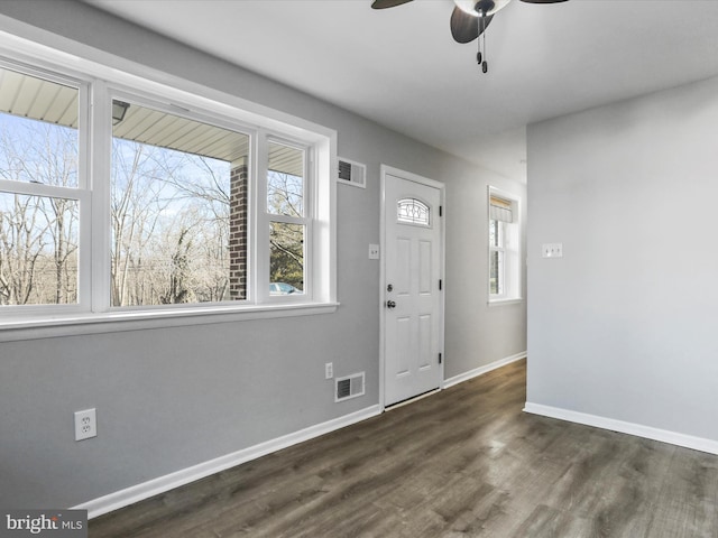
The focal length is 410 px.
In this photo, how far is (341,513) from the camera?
2.03m

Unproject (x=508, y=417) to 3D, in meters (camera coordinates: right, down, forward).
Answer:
(1.25, 1.24, 3.38)

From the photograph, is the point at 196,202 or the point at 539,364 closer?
the point at 196,202

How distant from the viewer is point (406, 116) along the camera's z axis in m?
3.38

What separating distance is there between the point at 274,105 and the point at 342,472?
2.42 m

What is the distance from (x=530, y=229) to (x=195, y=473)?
314 centimetres

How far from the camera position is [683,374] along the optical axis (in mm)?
2814

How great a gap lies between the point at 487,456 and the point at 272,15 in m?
2.89

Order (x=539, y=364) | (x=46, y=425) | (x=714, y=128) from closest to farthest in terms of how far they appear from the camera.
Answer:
(x=46, y=425)
(x=714, y=128)
(x=539, y=364)

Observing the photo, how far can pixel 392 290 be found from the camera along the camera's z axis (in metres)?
3.69

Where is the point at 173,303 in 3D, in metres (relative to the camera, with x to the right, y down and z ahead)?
(-1.12, 0.21, 2.44)

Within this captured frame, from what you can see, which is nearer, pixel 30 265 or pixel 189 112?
pixel 30 265

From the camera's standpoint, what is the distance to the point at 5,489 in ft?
5.78

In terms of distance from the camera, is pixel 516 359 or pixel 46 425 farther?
pixel 516 359

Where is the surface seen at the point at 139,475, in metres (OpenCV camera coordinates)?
(-1.16, 1.10, 2.15)

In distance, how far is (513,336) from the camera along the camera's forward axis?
5.41 m

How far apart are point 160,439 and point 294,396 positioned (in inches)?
35.4

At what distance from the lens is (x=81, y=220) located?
6.80 feet

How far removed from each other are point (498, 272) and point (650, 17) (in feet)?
12.3

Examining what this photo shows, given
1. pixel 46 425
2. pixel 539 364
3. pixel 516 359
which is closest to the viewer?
pixel 46 425

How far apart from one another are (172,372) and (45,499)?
0.74 m

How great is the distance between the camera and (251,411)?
2.63m

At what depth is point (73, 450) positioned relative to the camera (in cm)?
194
